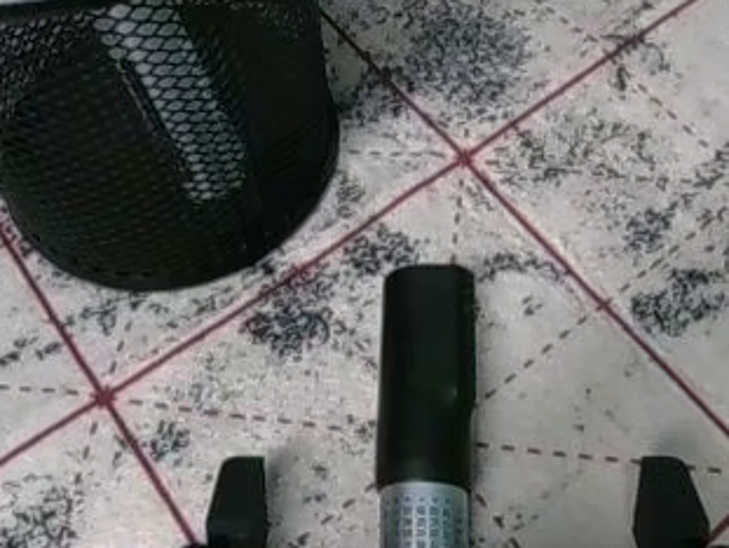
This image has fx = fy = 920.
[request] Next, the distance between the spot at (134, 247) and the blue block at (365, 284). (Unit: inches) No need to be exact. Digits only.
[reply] no blue block visible
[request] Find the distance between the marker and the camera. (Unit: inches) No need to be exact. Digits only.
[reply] 7
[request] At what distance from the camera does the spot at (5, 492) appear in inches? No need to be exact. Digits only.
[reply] 8
